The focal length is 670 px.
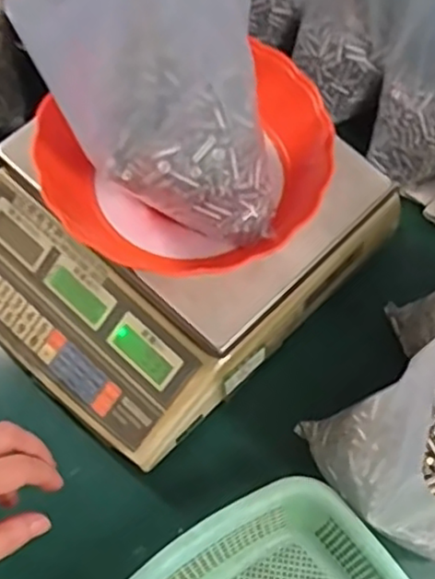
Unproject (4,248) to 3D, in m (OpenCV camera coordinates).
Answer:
(-0.173, -0.031, 0.584)

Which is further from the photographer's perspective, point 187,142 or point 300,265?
point 300,265

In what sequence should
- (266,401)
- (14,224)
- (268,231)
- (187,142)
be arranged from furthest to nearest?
(266,401) > (14,224) > (268,231) > (187,142)

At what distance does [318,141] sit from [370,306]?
24.3 cm

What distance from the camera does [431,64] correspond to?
1.860 ft

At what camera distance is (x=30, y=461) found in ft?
1.209

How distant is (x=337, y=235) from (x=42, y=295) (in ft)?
0.791

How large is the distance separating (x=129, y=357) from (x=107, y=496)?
118mm

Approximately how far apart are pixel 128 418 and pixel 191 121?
0.228 metres

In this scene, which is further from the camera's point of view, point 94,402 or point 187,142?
point 94,402

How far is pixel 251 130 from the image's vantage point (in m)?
0.461

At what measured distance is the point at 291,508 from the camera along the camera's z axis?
47.3 cm

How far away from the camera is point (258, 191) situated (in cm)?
48.3

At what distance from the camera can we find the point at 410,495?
422mm

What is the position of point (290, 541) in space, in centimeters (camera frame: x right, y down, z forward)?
(5.9, 20.2, 51.2)

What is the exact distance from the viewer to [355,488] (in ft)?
1.507

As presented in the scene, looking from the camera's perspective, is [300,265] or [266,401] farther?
[266,401]

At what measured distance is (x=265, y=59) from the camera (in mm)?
543

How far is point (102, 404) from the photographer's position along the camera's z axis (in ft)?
1.751

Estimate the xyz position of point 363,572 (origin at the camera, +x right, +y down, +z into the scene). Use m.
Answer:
(0.116, 0.225, 0.503)

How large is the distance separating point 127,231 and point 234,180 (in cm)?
9.9

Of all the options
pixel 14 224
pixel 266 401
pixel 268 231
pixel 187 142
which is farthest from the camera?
pixel 266 401

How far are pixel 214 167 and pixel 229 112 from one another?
1.41 inches
